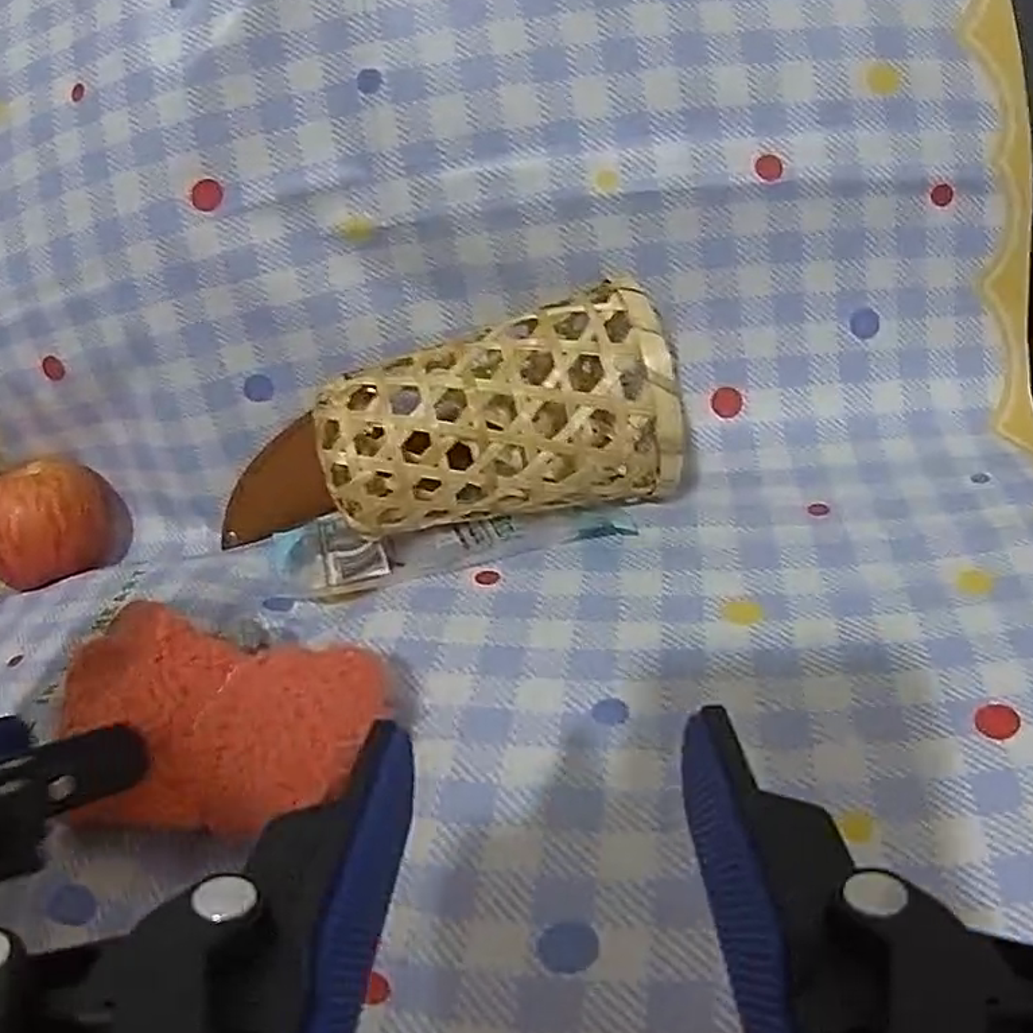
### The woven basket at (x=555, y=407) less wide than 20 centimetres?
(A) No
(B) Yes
(B) Yes

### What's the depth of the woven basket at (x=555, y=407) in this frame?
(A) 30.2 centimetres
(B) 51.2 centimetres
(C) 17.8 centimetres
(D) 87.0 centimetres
(A) 30.2 centimetres

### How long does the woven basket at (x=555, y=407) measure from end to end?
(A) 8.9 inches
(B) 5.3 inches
(B) 5.3 inches

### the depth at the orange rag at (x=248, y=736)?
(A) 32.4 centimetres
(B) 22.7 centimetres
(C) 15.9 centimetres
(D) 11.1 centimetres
(B) 22.7 centimetres

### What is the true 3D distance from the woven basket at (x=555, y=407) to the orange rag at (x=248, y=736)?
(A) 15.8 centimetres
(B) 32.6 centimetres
(A) 15.8 centimetres

